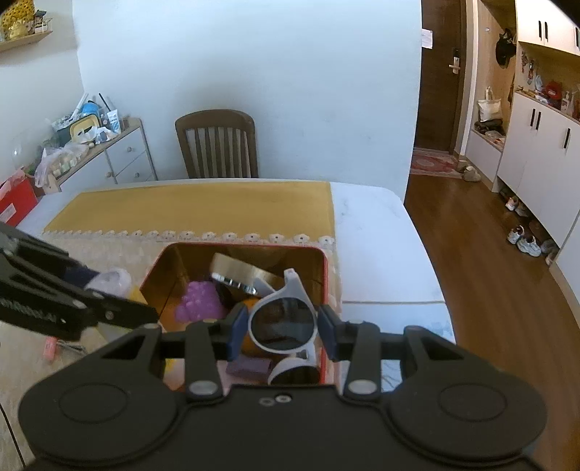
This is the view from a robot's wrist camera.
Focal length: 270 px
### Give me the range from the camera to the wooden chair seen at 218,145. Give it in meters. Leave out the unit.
1.130

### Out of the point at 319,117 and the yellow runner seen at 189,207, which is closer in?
yellow runner seen at 189,207

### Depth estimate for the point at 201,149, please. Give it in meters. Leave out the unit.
1.169

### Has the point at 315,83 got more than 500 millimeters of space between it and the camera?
yep

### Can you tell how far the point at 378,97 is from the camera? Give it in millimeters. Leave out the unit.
955

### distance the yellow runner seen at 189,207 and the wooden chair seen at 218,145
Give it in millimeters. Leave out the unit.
778

